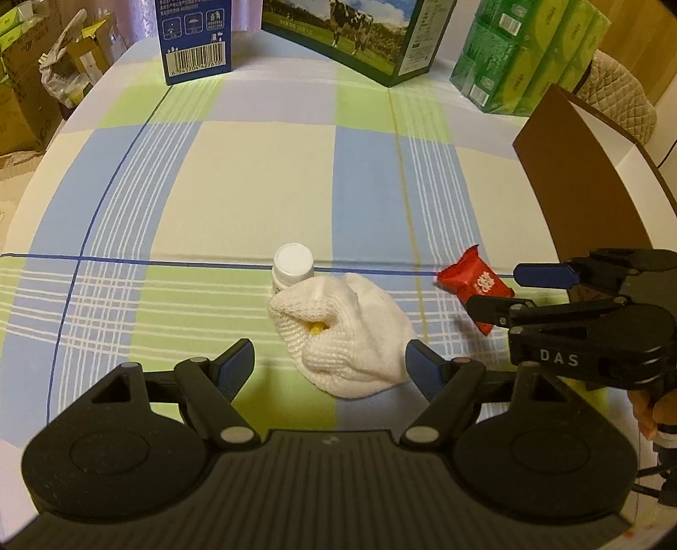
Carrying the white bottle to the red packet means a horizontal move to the right in the frame.
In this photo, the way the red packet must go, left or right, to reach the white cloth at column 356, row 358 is left.
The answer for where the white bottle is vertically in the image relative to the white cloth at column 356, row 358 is up.
